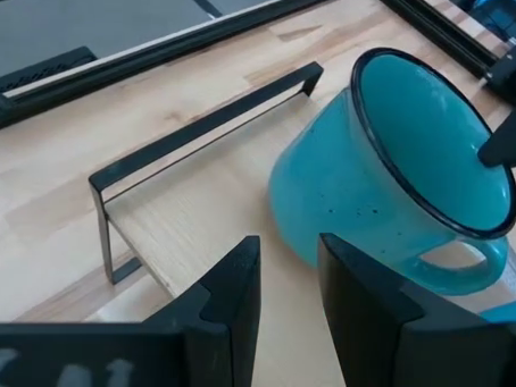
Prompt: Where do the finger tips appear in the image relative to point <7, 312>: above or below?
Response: The finger tips appear above point <7, 312> in the image.

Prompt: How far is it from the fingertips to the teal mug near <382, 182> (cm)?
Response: The fingertips are 7.6 centimeters from the teal mug near <382, 182>.

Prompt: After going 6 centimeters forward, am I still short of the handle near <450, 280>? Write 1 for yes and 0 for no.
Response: 1

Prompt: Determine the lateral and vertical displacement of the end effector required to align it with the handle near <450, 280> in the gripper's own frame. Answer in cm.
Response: The sideways and vertical offset from the gripper's axis to the handle near <450, 280> is 10.2 centimeters to the right and 6.7 centimeters down.

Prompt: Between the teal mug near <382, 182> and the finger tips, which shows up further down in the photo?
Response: In the photo, the finger tips appear further down.

